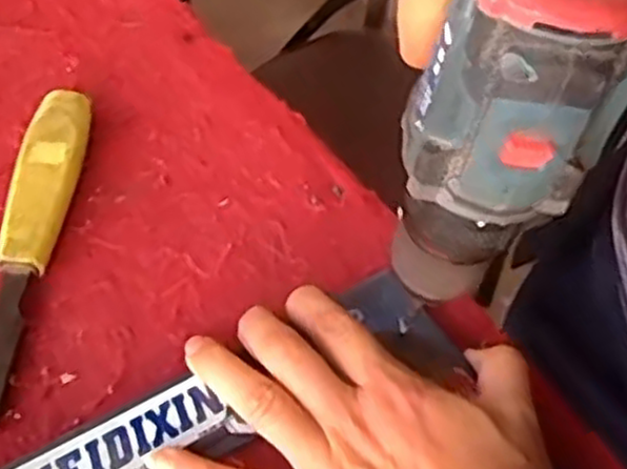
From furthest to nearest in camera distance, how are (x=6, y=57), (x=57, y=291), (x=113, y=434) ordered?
(x=6, y=57), (x=57, y=291), (x=113, y=434)

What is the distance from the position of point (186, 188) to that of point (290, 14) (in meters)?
1.616

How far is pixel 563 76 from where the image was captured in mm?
218

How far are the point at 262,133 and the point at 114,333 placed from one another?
0.152 m

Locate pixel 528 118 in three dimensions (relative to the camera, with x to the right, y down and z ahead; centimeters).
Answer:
(6.2, -3.4, 23.1)

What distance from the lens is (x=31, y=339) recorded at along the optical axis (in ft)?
1.165

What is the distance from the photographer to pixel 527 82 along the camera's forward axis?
224 mm

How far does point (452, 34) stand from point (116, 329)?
0.214 m

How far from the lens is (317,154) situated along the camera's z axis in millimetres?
458

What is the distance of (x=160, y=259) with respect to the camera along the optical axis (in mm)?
392

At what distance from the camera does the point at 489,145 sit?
241 mm

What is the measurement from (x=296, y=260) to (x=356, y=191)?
6.5 centimetres

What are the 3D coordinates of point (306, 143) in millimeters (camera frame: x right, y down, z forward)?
(-4, -53, 460)

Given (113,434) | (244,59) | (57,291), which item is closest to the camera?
(113,434)

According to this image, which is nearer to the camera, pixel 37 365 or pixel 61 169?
pixel 37 365

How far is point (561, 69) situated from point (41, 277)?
0.859 ft

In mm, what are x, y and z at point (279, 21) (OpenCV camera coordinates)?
(-84, -523, 1921)

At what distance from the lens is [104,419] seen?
12.84 inches

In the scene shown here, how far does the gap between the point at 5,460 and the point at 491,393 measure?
0.204 meters

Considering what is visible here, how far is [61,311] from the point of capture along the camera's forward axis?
366mm

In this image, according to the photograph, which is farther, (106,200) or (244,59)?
(244,59)

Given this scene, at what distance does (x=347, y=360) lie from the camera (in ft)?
1.074

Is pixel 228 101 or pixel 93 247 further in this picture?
pixel 228 101
